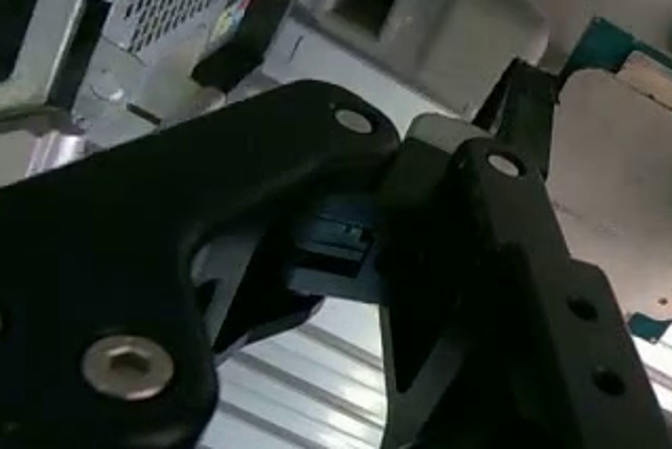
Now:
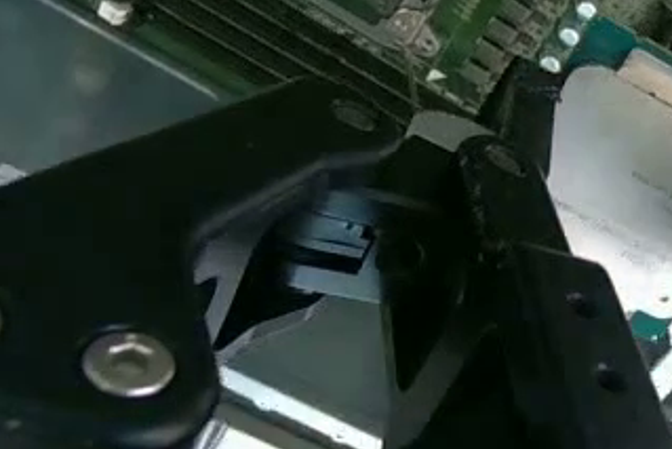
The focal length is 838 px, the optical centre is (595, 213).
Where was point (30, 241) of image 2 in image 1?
on the gripper
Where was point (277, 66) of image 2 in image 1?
out of view
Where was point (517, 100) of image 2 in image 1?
on the gripper
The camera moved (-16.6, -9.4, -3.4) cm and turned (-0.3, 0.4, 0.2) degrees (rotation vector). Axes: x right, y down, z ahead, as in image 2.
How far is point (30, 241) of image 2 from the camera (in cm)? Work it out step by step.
Match in image 1: it moves with the camera, so can't triangulate
Depth by eye ≈ 6.9 cm
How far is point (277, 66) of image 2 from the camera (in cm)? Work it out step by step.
Match in image 1: out of view, so can't triangulate
Depth by eye ≈ 34.0 cm
